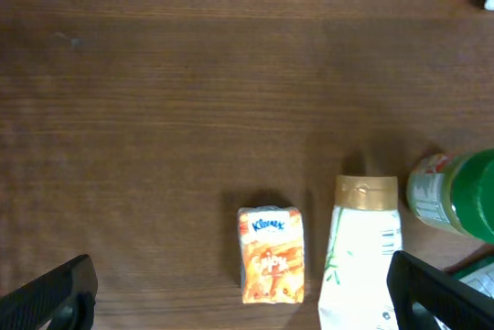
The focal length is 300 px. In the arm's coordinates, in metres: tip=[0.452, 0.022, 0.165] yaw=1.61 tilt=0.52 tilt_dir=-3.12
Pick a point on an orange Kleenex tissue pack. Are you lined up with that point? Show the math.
Orange Kleenex tissue pack: pixel (271, 224)
Going straight down, the gripper lands at: (240, 218)
Offset right in the image ≈ 0.025 m
Offset up in the image ≈ -0.004 m
Image right, in the arm's axes = (cos(yaw), sin(yaw)) = (cos(1.61), sin(1.61)) = (-0.039, 0.999)
Image up, in the arm's axes = (-sin(yaw), cos(yaw)) = (-0.999, -0.039)
Move = offset right * image right + offset up * image up = 0.025 * (-0.039, 0.999) + (-0.004) * (-0.999, -0.039) = (0.003, 0.025) m
New position = tip + move = (0.452, 0.022) + (0.003, 0.025) = (0.455, 0.047) m
Length of the move = sqrt(0.003^2 + 0.025^2) = 0.025 m
Lined up (within 0.02 m)? 0.025 >= 0.02, so no
